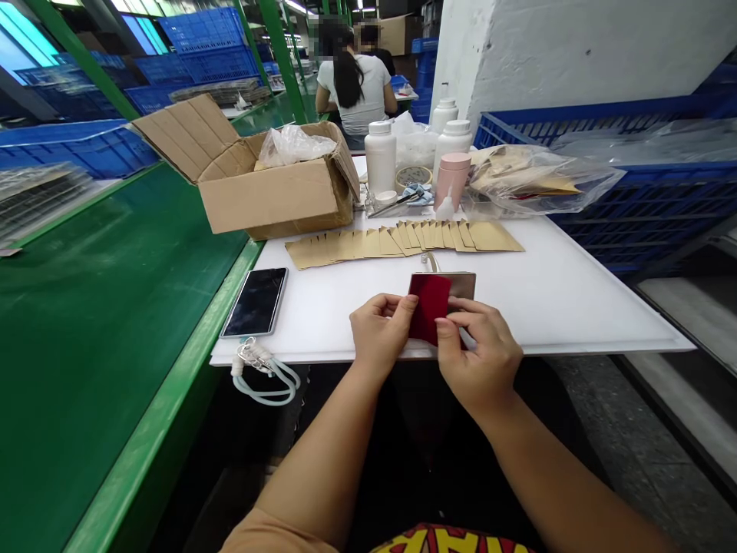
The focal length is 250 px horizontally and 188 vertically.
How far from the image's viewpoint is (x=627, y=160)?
0.620m

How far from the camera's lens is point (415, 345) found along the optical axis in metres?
0.322

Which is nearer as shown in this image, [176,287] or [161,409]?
[161,409]

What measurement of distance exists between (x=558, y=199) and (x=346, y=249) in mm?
421

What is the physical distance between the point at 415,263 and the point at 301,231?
0.249 meters

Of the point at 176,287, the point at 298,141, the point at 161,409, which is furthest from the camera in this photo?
the point at 298,141

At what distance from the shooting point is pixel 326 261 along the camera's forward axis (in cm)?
44.2

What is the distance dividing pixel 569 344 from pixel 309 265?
404mm

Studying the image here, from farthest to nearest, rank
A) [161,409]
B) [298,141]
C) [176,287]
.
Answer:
[298,141] → [176,287] → [161,409]

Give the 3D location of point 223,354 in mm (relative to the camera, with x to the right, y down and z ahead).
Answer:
(-195, 139, 327)

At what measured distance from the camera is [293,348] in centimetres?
33.0

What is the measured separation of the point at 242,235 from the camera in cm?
55.4

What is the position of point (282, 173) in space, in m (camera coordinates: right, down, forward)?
(-0.131, -0.210, 0.371)

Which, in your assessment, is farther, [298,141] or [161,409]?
[298,141]

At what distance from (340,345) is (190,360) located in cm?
20.5

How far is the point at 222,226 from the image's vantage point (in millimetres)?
390

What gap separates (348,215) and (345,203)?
0.035 meters

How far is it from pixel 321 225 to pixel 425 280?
0.298 metres

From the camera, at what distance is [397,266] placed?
0.428m

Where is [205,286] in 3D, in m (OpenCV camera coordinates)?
(-0.296, 0.024, 0.442)

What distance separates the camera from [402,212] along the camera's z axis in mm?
568

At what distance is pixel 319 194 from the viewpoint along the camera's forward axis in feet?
1.236
